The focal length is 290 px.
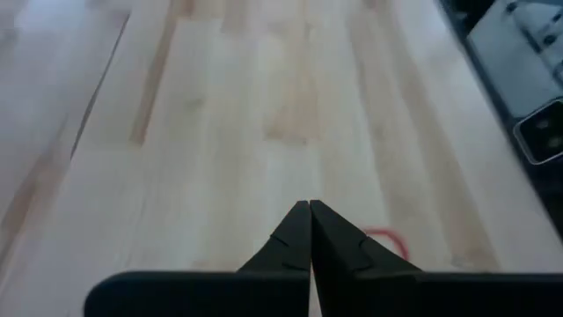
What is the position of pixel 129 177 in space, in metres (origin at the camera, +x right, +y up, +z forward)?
(-0.105, -0.011, 0.192)

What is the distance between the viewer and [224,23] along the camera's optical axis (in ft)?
0.94

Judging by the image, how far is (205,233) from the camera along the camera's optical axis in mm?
182

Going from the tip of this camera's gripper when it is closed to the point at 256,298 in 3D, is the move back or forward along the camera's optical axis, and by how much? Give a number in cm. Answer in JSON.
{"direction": "back", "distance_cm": 7.4}

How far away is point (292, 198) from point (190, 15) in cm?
21.7

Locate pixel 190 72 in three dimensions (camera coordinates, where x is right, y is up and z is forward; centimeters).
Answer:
(-8.2, 7.7, 24.8)

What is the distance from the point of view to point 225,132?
0.22 metres

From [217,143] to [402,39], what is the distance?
0.25 m

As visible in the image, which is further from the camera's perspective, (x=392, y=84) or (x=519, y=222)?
(x=392, y=84)

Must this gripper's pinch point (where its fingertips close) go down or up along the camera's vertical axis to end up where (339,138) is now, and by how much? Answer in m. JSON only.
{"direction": "up", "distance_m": 0.038}

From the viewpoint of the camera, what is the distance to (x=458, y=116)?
272 mm

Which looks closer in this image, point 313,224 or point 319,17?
point 313,224

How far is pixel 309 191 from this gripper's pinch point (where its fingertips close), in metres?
0.10

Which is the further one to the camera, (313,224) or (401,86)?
(401,86)

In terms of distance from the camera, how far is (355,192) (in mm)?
213

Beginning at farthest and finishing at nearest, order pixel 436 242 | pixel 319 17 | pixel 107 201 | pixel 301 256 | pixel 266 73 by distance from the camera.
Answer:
1. pixel 319 17
2. pixel 266 73
3. pixel 436 242
4. pixel 107 201
5. pixel 301 256

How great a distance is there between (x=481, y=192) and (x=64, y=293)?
29.6 cm

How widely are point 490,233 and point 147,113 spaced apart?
278mm

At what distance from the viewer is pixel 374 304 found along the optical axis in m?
0.05

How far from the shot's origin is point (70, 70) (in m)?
0.23

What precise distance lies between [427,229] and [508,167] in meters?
0.11

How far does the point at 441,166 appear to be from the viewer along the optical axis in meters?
0.24

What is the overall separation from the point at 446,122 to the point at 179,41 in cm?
26.0

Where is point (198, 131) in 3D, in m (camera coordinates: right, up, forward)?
(-0.066, 0.023, 0.219)

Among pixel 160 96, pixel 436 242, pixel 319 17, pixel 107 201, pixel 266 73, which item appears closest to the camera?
pixel 107 201

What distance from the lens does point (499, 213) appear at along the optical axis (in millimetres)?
223

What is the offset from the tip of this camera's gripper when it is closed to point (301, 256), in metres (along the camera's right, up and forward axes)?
(-0.006, -0.002, -0.045)
